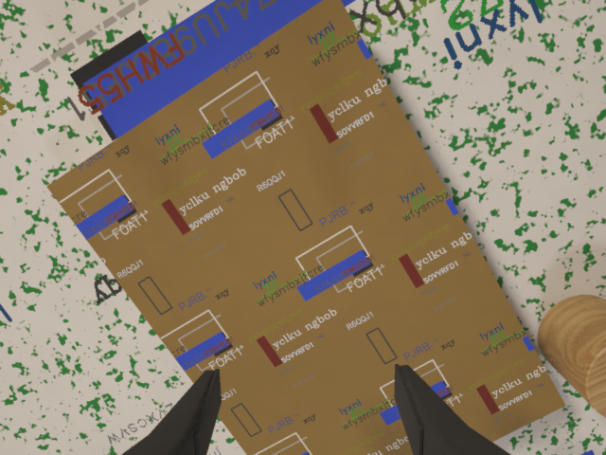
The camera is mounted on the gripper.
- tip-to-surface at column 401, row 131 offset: 4 centimeters to the right; 9 centimeters up; 7 centimeters forward
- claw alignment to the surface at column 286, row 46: 1 centimeter to the left; 12 centimeters up
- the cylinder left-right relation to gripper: right
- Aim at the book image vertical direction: up
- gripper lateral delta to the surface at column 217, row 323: 5 centimeters to the left
